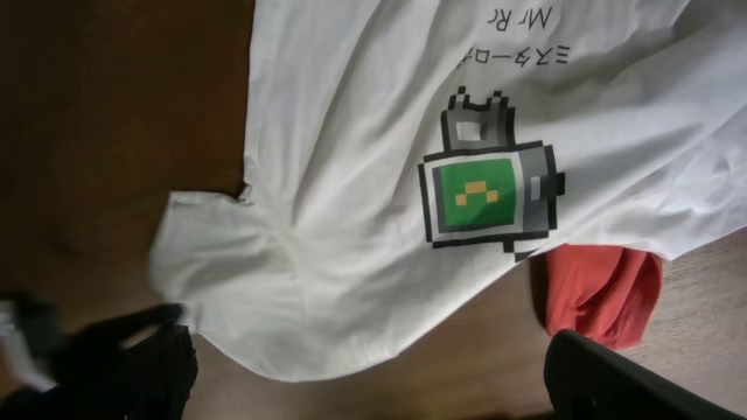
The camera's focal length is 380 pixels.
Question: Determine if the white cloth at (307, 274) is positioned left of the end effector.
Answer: Yes

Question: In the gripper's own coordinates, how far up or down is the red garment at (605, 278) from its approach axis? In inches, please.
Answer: down 5.0

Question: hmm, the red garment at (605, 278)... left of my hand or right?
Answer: right

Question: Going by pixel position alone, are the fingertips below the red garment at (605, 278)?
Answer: Yes

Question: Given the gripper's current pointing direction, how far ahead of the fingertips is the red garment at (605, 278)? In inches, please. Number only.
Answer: 8.3

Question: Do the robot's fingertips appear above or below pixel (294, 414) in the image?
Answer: Above

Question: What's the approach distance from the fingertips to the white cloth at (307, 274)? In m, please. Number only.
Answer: 0.248

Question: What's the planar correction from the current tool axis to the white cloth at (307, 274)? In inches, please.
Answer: left 2.6 / down 5.8

